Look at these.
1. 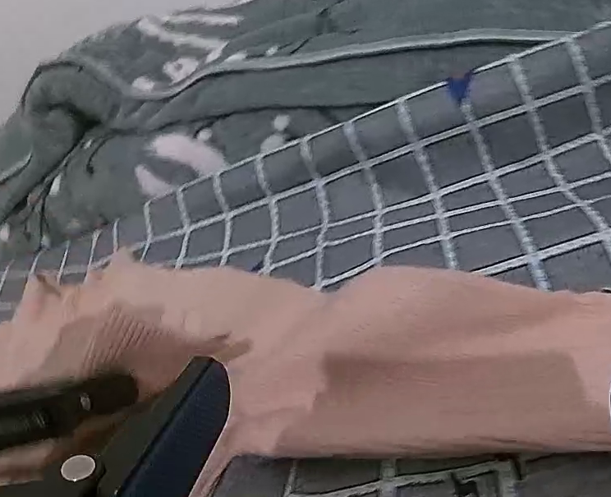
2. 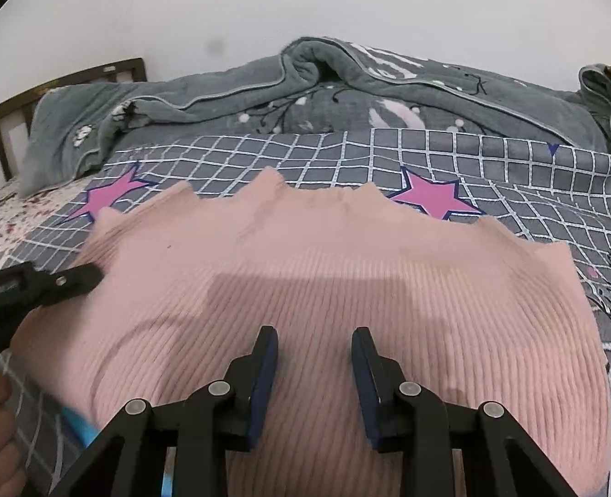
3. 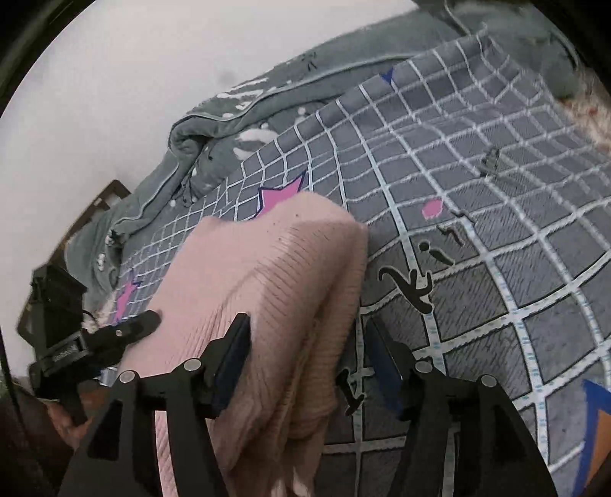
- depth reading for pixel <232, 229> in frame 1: 41.9 cm
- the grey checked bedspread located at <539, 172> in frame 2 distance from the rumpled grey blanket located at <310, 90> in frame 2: 41.3 cm
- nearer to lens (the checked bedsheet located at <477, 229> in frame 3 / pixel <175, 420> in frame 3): Pixel <175, 420> in frame 3
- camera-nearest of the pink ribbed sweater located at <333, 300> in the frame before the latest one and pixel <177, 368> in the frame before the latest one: Pixel <177, 368> in the frame before the latest one
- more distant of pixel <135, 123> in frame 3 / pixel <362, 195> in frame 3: Pixel <135, 123> in frame 3
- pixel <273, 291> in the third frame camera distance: 10.8 cm
